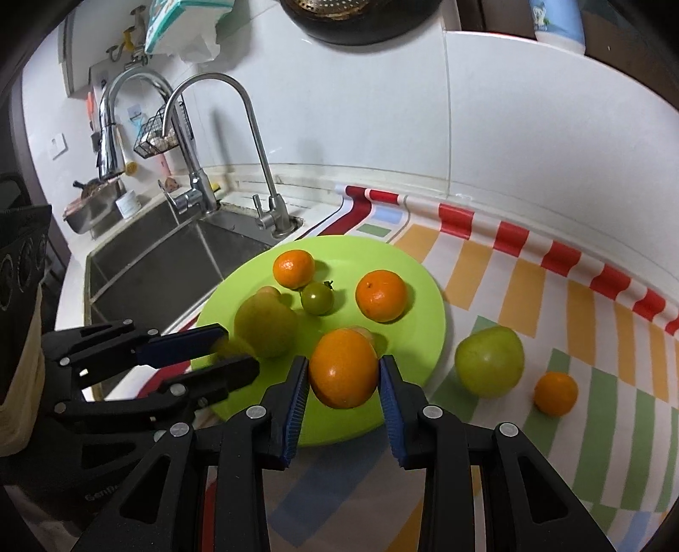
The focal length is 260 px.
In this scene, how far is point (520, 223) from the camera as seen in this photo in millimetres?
233

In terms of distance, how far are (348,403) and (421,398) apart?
0.107 feet

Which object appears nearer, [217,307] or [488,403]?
[488,403]

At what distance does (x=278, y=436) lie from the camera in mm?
71

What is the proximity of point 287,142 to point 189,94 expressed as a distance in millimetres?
384

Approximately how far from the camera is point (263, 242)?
1.252 feet

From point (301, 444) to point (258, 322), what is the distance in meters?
0.09

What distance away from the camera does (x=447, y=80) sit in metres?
0.19

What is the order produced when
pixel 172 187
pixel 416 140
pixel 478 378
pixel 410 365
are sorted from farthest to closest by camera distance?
pixel 172 187
pixel 416 140
pixel 410 365
pixel 478 378

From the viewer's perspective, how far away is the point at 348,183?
0.35 m

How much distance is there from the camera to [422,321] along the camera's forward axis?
0.19 meters

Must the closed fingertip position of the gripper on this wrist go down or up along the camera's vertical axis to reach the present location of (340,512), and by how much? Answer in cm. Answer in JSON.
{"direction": "down", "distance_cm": 9.5}

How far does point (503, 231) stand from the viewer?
242mm

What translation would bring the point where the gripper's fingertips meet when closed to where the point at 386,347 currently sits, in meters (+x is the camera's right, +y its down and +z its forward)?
(0.031, 0.005, 0.063)

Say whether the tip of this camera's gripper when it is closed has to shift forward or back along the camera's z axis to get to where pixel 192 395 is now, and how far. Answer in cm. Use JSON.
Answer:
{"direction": "back", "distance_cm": 3.4}

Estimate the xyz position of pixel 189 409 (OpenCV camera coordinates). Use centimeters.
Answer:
(-6.4, 4.9, 8.6)

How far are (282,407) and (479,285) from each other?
0.22 metres

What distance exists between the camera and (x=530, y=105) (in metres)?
0.15

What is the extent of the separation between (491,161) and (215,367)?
1.006ft

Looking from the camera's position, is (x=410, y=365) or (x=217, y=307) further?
(x=217, y=307)

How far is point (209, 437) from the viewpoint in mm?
67

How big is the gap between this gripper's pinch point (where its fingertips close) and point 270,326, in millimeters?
72

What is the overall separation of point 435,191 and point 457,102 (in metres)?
0.12

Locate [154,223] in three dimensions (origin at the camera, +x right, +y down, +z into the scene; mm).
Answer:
(-574, -208, 623)

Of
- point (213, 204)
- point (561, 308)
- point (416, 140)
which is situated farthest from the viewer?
point (213, 204)

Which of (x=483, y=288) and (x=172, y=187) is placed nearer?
(x=483, y=288)

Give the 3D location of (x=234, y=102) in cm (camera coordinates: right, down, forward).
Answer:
(-21.5, -37.4, 38.3)
